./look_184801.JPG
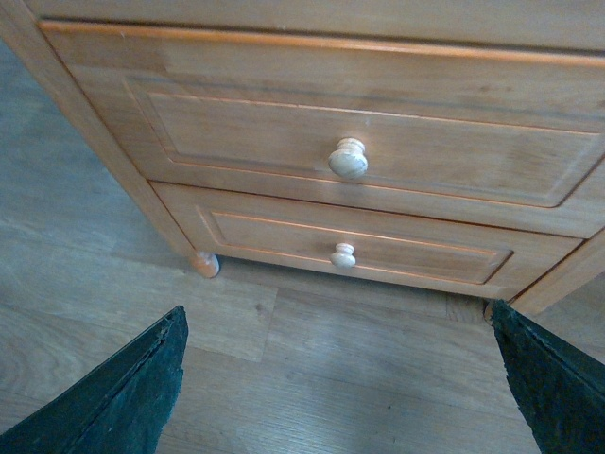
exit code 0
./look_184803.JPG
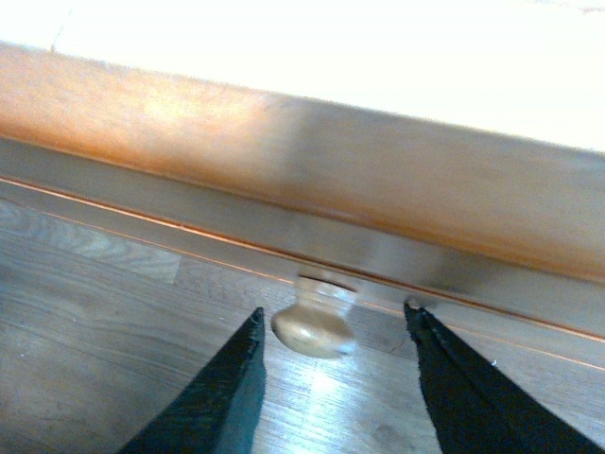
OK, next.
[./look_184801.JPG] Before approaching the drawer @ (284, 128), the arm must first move 2 cm left and 1 cm up.
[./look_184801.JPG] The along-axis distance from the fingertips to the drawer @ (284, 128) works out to 17 cm.
